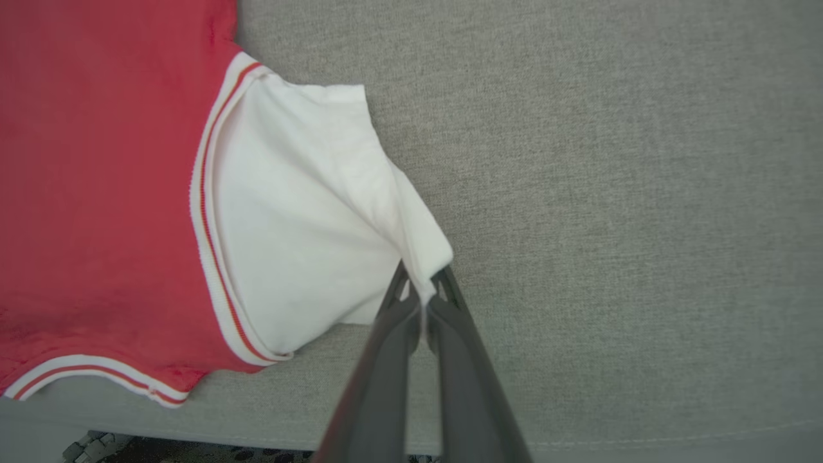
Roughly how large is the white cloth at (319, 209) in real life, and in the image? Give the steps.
Real span ≈ 12.2 cm
Opposite edges: (269, 73), (362, 323)
Span in the image = √((362 − 269)² + (323 − 73)²) = 267 px
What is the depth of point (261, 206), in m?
0.138
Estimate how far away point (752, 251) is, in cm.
12.6
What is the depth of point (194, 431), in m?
0.169
